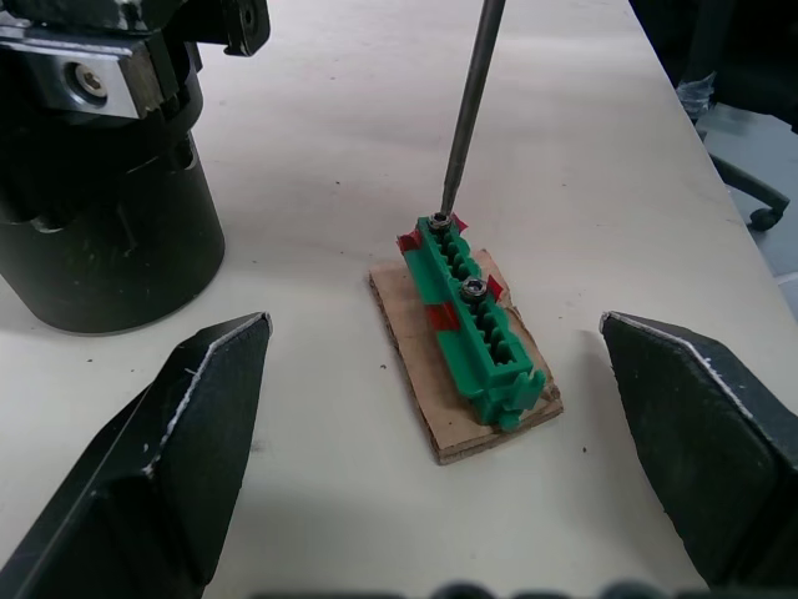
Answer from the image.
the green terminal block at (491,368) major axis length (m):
0.047
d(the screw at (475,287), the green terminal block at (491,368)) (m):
0.018
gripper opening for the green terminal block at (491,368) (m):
0.013
